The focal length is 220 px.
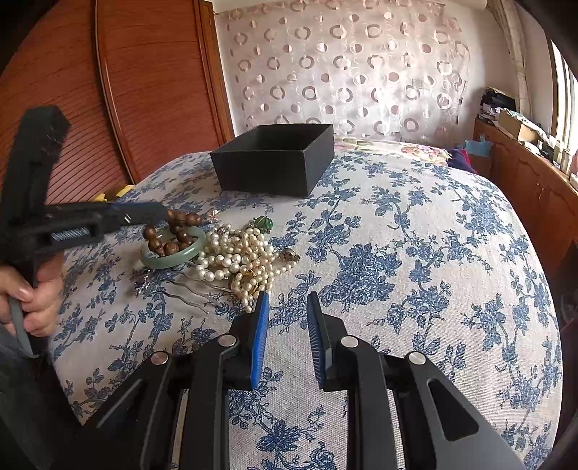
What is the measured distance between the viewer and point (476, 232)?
0.565 feet

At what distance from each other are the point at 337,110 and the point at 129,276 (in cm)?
213.1

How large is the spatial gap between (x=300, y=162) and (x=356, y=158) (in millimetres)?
146

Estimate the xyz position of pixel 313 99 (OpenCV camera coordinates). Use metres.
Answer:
(0.243, -1.358, 1.767)

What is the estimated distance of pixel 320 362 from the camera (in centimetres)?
7.4

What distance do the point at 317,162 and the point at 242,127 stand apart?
2336mm

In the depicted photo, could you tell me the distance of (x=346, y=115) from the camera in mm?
1776

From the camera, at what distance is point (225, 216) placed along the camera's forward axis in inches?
9.54

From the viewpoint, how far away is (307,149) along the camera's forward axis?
0.698 feet

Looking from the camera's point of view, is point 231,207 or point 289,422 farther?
point 231,207

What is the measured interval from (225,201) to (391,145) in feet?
4.063

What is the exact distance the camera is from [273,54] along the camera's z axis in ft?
5.036

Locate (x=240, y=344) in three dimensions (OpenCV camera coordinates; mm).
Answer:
(-18, 38, 76)

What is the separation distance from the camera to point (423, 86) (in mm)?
1293

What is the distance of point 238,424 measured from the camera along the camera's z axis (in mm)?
92

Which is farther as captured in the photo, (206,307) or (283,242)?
(283,242)

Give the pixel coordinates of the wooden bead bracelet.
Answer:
(173, 231)

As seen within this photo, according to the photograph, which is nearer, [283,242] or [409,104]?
[283,242]
